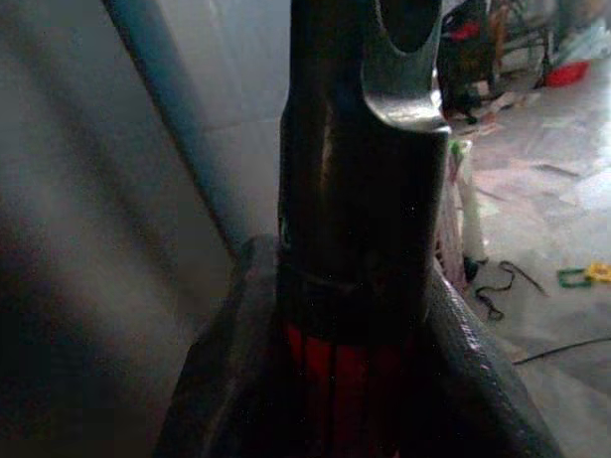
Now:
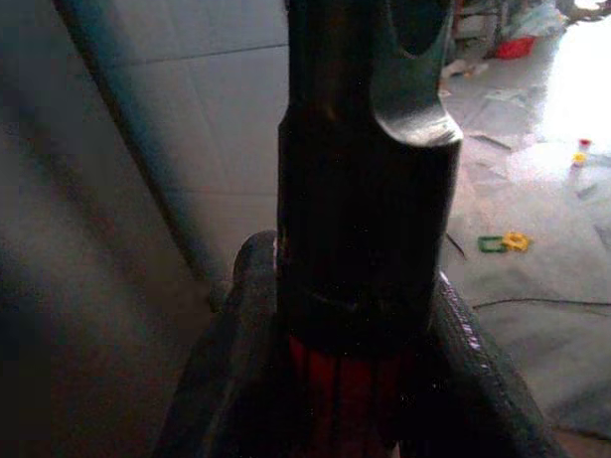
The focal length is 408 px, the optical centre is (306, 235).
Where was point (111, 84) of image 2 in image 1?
[186, 150]
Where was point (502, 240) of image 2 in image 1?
[585, 273]
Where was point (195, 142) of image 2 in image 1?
[263, 196]
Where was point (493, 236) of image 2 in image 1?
[574, 270]
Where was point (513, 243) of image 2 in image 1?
[598, 276]
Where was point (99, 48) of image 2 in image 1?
[176, 119]
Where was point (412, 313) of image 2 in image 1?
on the gripper
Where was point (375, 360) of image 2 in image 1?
on the gripper
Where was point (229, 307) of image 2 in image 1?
on the gripper
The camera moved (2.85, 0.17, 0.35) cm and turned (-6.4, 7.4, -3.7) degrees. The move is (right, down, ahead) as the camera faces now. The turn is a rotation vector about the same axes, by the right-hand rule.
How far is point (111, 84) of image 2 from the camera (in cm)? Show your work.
Match in image 1: (186, 150)
Lens distortion: small
With the camera's turn undone = (186, 150) rotated by (6.4, -7.4, 3.7) degrees = (129, 86)
Parallax in x = 129 - 111 = 18 px
Pixels from centre = 129 - 306 = -177 px
Depth = (focal length * move right - pixels from centre * move ahead) / parallax = (408 * 2.85 - (-177) * 0.35) / 18 = (1162.8 - (-61.95)) / 18 = 1224.75 / 18 = 68.0 cm
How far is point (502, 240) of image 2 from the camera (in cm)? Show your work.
Match in image 1: (585, 273)
Lens distortion: small
With the camera's turn undone = (585, 273) rotated by (6.4, -7.4, 3.7) degrees = (511, 241)
Parallax in x = 511 - 502 = 9 px, too small to triangulate
Depth by eye ~ 122.8 cm
